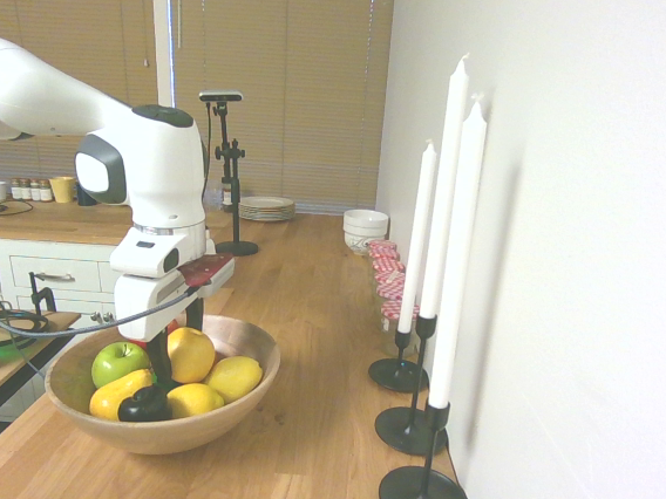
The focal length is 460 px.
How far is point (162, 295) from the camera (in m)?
0.552
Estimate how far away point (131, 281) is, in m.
0.514
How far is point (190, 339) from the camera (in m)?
0.684
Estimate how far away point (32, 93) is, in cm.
63.5
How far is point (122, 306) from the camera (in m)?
0.516
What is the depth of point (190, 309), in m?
0.665
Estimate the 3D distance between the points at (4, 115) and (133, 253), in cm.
33.0
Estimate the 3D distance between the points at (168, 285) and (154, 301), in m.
0.035
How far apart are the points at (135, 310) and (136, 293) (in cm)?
2.0
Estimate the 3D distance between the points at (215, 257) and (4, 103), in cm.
35.5
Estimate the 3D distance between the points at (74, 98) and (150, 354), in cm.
38.9
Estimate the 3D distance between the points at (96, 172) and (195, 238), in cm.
13.5
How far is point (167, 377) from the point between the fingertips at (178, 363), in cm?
4.9
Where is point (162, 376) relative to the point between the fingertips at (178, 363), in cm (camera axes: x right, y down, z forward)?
-0.8, 0.6, -5.0
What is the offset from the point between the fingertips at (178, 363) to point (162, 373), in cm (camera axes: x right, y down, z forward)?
-0.6, 0.1, -5.4
